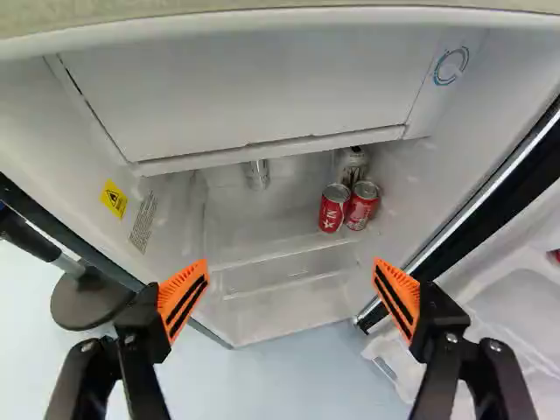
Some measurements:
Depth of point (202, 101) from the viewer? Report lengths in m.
roughly 0.190 metres
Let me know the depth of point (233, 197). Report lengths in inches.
roughly 24.4 inches
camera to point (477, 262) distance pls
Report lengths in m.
roughly 0.271 metres
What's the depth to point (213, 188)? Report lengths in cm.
roughly 58.6 centimetres
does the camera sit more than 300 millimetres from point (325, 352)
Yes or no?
yes
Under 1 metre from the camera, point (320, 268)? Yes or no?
yes
